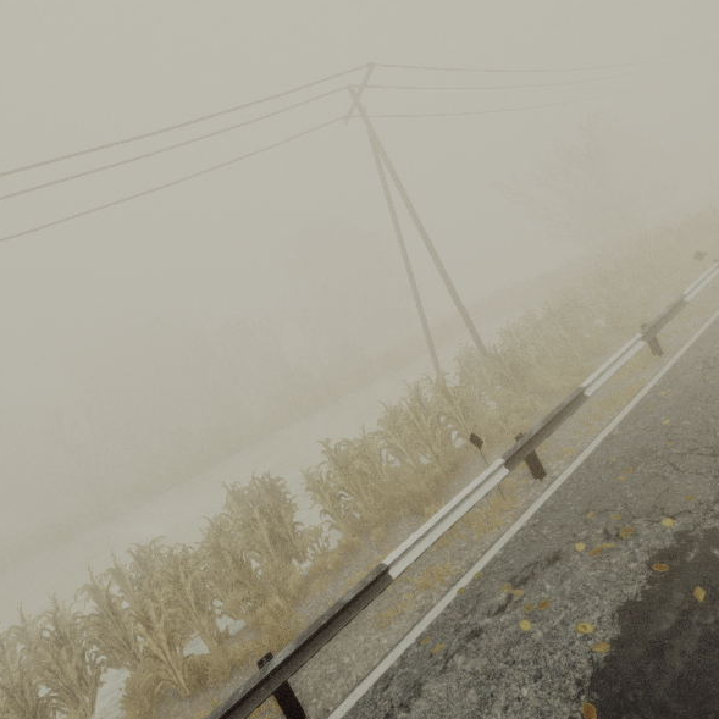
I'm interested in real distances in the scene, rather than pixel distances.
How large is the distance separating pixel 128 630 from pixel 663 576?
9.05 meters

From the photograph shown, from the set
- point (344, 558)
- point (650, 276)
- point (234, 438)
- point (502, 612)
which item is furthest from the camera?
point (234, 438)

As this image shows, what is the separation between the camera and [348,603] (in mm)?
4848

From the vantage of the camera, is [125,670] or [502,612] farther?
[125,670]

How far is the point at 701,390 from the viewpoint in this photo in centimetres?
658

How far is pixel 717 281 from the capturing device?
485 inches

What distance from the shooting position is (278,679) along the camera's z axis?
4.41 metres

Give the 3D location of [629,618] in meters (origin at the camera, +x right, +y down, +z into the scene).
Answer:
(2.51, 2.40, 3.60)

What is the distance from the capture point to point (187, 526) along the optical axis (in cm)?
1769

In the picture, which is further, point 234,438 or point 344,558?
point 234,438

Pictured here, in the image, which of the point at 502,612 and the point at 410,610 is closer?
the point at 502,612

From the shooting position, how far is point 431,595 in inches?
215

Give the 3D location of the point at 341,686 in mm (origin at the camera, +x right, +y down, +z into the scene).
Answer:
(-220, 3972, 4779)

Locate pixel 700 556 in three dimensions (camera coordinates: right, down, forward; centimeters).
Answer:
(336, 194, 380)

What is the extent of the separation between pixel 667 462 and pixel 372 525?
5149 mm

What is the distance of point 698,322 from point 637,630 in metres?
9.48

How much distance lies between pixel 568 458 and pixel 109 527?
29.8 metres

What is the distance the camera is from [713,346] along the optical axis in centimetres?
789

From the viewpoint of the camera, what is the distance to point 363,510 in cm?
820

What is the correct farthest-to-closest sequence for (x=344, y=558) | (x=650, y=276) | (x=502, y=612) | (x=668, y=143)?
(x=668, y=143) → (x=650, y=276) → (x=344, y=558) → (x=502, y=612)
